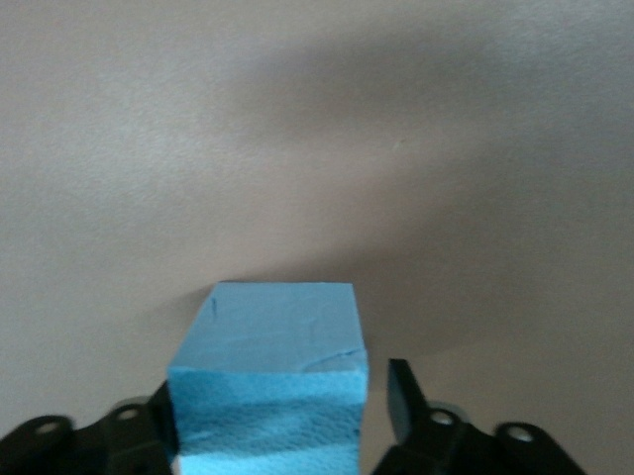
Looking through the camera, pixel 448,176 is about 14.9 cm away.
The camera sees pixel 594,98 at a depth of 13.9 cm.
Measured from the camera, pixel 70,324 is 17.1 cm away.
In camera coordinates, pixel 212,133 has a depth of 14.5 cm.
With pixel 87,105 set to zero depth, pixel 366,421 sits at 4.3 cm.
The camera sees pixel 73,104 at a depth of 14.2 cm.
